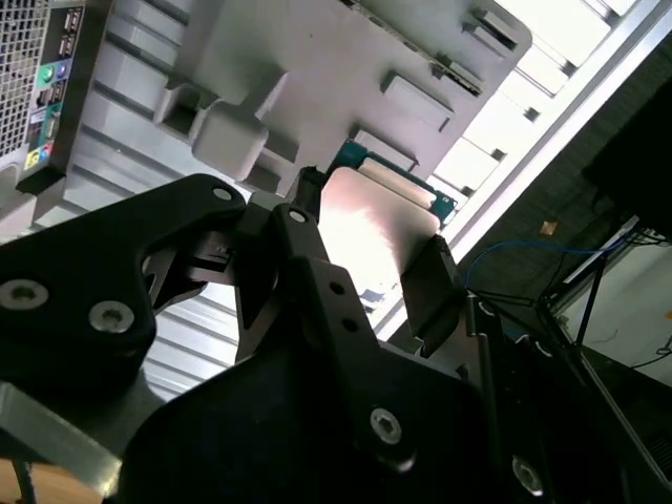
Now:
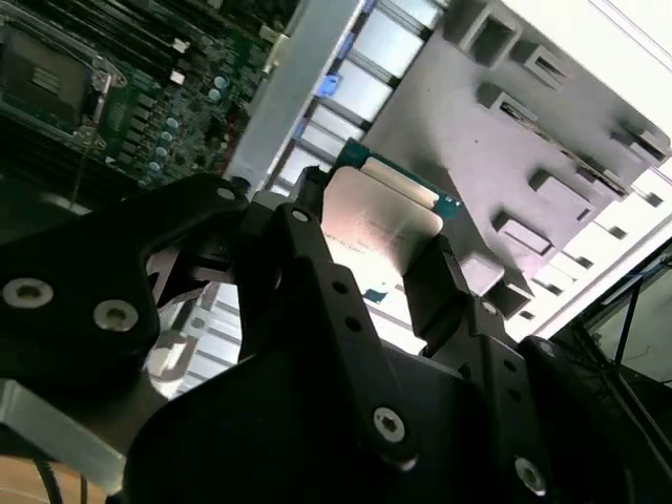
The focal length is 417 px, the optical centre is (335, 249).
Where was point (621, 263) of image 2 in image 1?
[504, 190]
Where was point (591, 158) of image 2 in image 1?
[445, 56]
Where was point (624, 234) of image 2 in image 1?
[503, 155]
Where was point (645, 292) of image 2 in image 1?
[610, 272]
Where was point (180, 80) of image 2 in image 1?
out of view
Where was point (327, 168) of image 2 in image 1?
[154, 74]
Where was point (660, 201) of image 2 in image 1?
[537, 114]
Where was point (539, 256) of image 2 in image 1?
hidden
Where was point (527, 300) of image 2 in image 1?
hidden
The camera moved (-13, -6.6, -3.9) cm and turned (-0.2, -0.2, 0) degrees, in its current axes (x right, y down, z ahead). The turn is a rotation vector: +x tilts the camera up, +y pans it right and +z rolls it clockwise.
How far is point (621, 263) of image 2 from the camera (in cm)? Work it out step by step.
Match in image 1: (504, 190)
Lens distortion: small
Corrected for the turn = (504, 190) rotated by (0.2, 0.2, 0) degrees = (506, 188)
Disparity in x = 506 - 621 = -115 px
Pixels from centre = 506 - 335 = 171 px
Depth = (focal length * move right - pixels from centre * move ahead) / disparity = (417 * (-13) - 171 * (-3.9)) / (-115) = (-5421 - (-666.9)) / (-115) = -4754.1 / (-115) = 41.3 cm
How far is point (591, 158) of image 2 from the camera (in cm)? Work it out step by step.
Match in image 1: (445, 56)
Lens distortion: small
Corrected for the turn = (445, 56) rotated by (0.2, 0.2, 0) degrees = (447, 54)
Disparity in x = 447 - 591 = -144 px
Pixels from centre = 447 - 335 = 112 px
Depth = (focal length * move right - pixels from centre * move ahead) / disparity = (417 * (-13) - 112 * (-3.9)) / (-144) = (-5421 - (-436.8)) / (-144) = -4984.2 / (-144) = 34.6 cm
